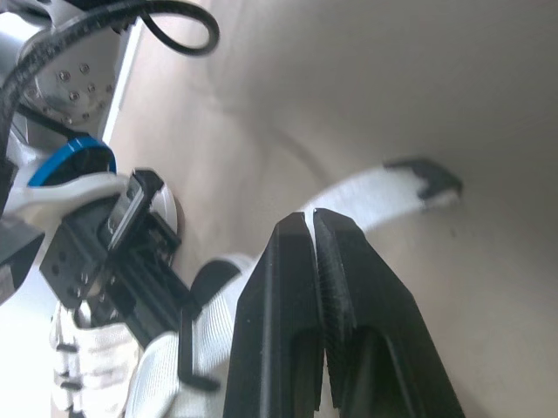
Which has the larger depth value, pixel 368,203 or pixel 227,192? -> Pixel 227,192 is further away.
which one is more distant pixel 214,134 or pixel 544,328 -> Pixel 214,134 is farther.
camera-to-pixel 89,326 minus camera-to-pixel 177,347? -> I'd say 13.9 centimetres.
